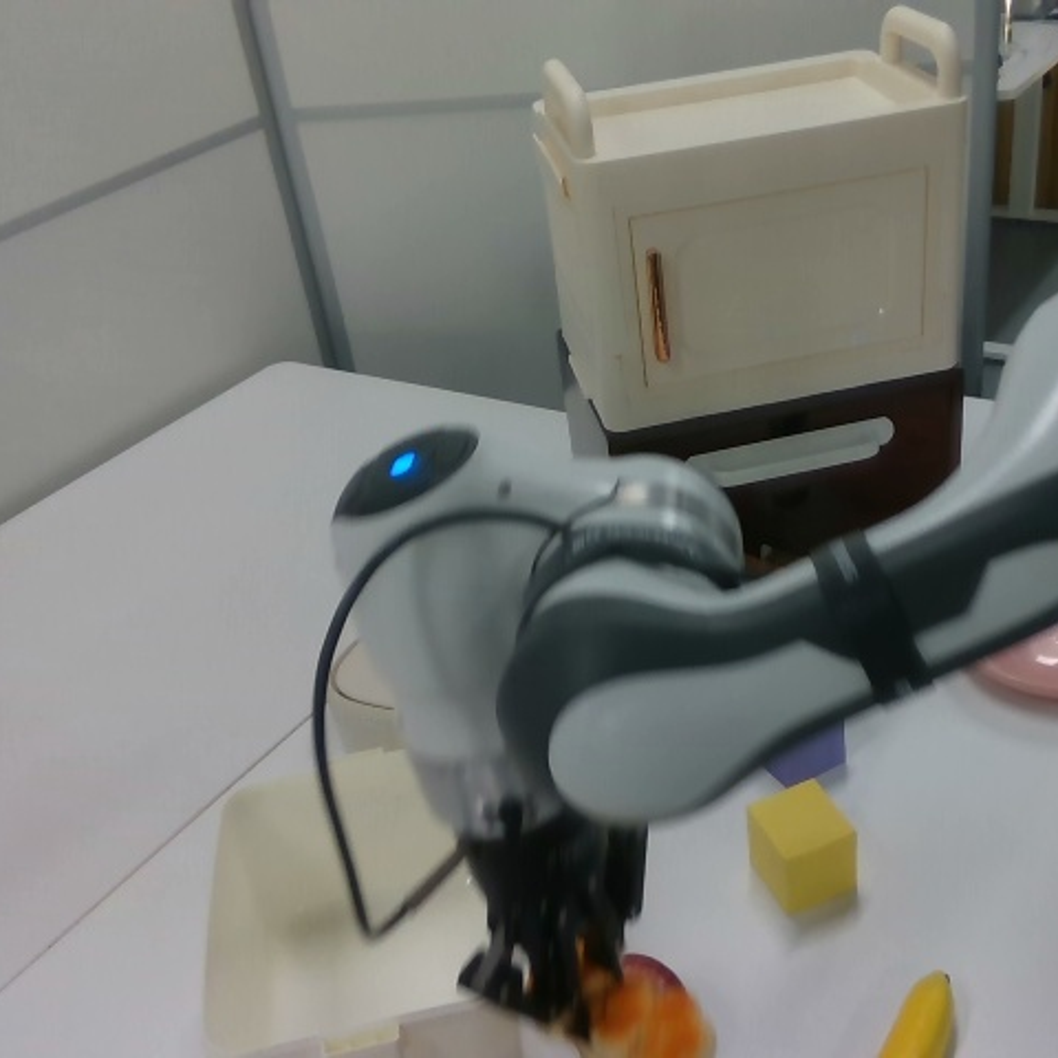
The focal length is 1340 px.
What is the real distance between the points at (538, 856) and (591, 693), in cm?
19.4
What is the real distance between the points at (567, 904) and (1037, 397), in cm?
36.0
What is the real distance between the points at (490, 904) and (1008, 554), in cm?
34.1
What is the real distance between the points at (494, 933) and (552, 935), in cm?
3.2
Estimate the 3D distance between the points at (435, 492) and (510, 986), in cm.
27.5
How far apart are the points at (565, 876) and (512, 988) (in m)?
0.068
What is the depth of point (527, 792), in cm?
62.3
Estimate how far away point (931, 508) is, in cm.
49.3
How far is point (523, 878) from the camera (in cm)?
65.7
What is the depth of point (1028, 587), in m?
0.489
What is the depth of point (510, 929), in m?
0.676
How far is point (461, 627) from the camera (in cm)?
57.3
